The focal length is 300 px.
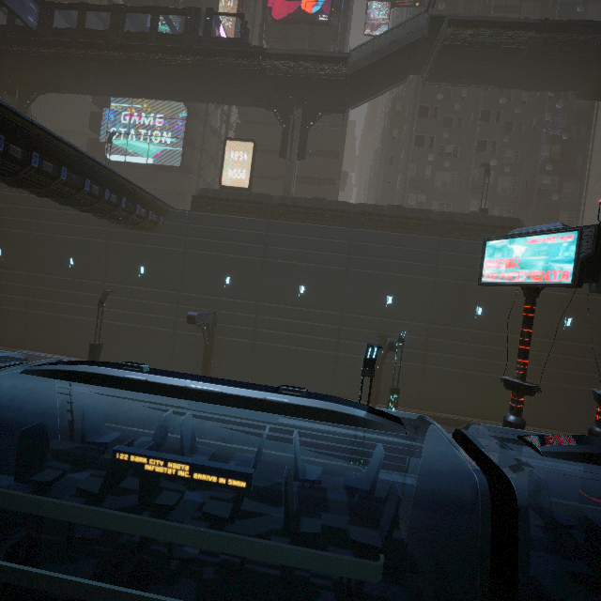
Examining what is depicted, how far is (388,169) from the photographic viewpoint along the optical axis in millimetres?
34875

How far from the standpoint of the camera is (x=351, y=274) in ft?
69.1

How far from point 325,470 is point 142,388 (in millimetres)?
3797

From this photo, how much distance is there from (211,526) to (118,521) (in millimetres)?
1246

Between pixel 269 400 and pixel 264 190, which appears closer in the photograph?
pixel 269 400

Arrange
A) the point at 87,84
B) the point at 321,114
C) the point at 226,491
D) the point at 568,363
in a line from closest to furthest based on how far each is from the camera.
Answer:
the point at 226,491 < the point at 568,363 < the point at 321,114 < the point at 87,84

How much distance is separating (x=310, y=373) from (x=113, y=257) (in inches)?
676

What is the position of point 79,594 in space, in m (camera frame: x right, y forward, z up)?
(-2.99, 4.06, -3.98)

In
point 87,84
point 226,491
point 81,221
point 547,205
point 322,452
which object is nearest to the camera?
point 226,491

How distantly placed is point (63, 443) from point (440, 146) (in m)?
37.4

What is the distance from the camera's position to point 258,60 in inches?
879

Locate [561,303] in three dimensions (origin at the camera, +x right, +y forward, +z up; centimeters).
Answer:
(1725, 1989, -22)

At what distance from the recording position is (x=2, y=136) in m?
10.9

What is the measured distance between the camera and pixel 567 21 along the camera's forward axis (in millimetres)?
20469

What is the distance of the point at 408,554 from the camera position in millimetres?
4340

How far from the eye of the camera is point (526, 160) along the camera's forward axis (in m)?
30.5

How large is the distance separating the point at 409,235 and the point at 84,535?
2101cm

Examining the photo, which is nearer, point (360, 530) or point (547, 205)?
point (360, 530)

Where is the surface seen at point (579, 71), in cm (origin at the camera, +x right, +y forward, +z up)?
(2111, 2270, 1728)

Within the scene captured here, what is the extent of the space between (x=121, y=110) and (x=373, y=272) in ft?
112

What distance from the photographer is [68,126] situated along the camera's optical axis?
39.2 m

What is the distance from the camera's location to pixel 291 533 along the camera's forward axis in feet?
13.5

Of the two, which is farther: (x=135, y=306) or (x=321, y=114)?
(x=321, y=114)
